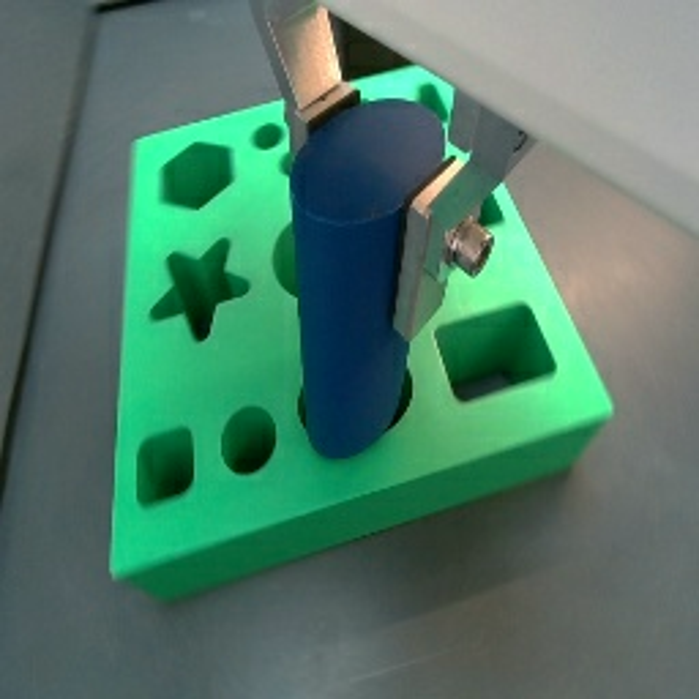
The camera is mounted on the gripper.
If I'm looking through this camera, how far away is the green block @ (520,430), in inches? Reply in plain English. The depth of the green block @ (520,430) is 7.6 in.
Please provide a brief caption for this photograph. Gripper placing blue peg in green block
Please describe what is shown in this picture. A metal gripper holds a dark blue cylindrical peg upright at a hole in a green block that has openings of various shapes, resting on a grey surface.
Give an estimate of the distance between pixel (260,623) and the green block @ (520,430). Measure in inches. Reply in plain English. From pixel (260,623) to the green block @ (520,430) it is 5.6 in.
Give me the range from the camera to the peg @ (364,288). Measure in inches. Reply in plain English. The distance between the lens and the peg @ (364,288) is 4.7 in.
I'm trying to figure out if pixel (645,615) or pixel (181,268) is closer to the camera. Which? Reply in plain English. Between pixel (645,615) and pixel (181,268), the lens is nearest to pixel (645,615).
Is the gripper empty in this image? No, the gripper is holding a blue peg.
